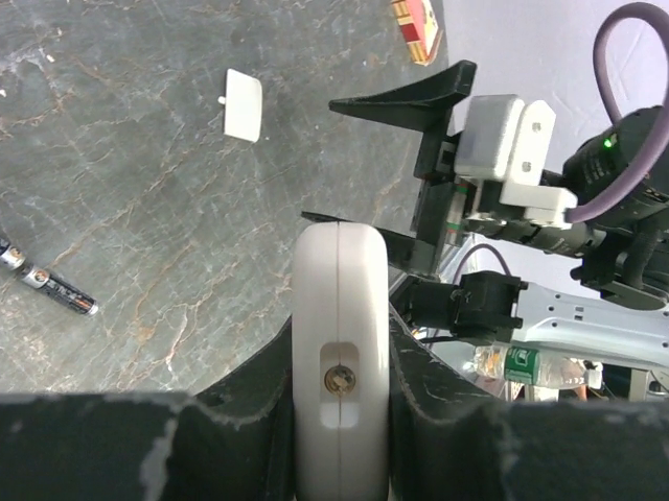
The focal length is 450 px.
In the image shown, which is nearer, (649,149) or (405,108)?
(649,149)

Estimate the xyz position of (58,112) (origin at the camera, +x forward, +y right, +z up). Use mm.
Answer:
(242, -146, 73)

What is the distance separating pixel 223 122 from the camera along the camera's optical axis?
335 mm

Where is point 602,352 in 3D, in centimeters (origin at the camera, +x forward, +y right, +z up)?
(49.3, 30.1, -11.4)

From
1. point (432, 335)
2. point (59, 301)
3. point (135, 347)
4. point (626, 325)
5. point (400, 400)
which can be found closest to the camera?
point (400, 400)

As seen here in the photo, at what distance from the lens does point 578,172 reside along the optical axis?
266mm

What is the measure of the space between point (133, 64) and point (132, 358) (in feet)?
0.59

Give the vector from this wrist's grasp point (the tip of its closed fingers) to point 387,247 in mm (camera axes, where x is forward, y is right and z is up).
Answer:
(138, 30, 21)

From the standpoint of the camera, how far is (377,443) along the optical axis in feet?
0.25

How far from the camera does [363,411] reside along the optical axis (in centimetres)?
7.2

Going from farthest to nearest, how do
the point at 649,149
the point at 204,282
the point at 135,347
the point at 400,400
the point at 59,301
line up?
the point at 204,282
the point at 135,347
the point at 59,301
the point at 649,149
the point at 400,400

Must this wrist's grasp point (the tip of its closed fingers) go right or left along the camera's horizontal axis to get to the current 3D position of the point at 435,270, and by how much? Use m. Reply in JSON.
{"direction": "right", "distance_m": 0.057}

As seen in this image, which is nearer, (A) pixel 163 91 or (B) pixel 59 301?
(B) pixel 59 301

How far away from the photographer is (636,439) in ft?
0.10

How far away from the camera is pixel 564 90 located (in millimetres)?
681

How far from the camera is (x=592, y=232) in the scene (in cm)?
29.9

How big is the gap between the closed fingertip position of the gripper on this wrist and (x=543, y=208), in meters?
0.12

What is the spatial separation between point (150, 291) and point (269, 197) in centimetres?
13.0

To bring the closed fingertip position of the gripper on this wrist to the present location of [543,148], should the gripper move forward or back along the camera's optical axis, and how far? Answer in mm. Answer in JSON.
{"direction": "forward", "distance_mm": 67}

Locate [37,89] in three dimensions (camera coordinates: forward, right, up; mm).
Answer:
(234, -151, 82)

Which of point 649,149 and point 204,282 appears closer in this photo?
point 649,149

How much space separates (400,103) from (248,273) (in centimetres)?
17.6

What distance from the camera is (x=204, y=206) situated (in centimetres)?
32.6

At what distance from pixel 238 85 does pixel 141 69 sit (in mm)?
82

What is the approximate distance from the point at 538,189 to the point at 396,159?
379 millimetres

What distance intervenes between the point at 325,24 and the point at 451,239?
0.914ft

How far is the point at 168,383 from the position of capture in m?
0.31
